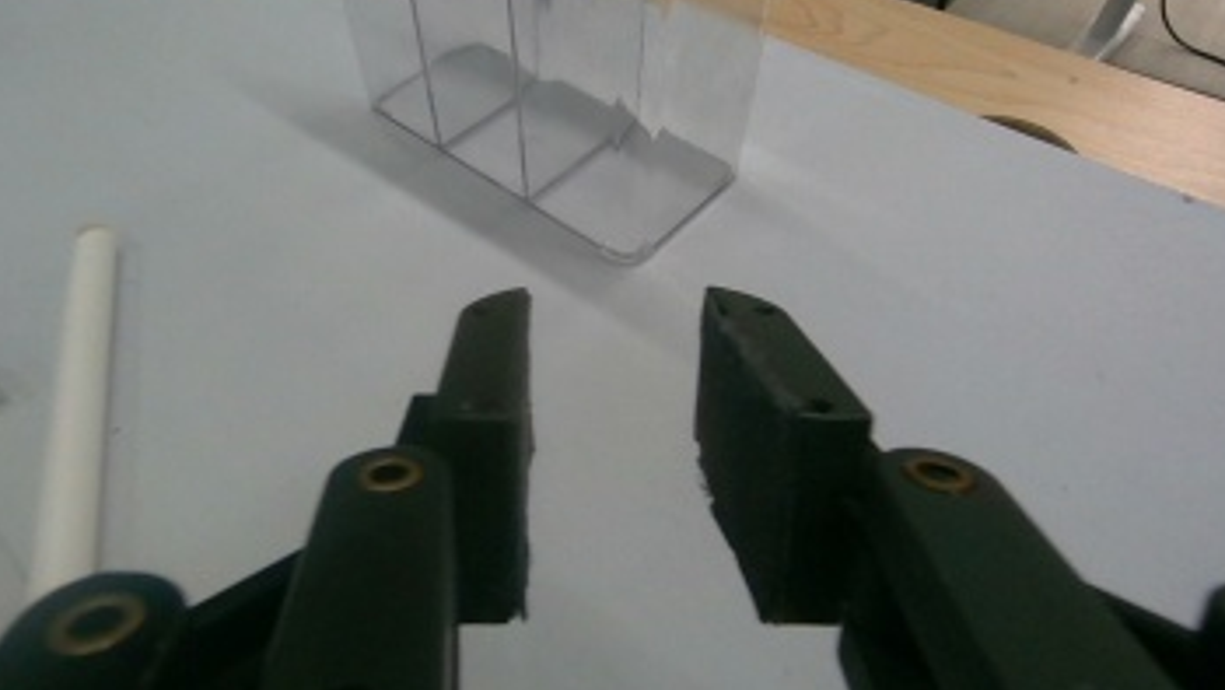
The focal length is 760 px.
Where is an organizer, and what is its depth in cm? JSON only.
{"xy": [561, 50], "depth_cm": 18.8}
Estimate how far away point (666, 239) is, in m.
0.233
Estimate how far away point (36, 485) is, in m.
0.187
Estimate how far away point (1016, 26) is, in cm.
141.5
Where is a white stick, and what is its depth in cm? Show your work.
Position in the image: (82, 401)
Edges: (49, 412), (105, 419)
Apparent size = √((105 − 49)² + (419 − 412)²) = 56 px
True size ≈ 1.3 cm
Distance = focal length × true size ÷ apparent size = 760 × 1.3 ÷ 56 = 17.6 cm
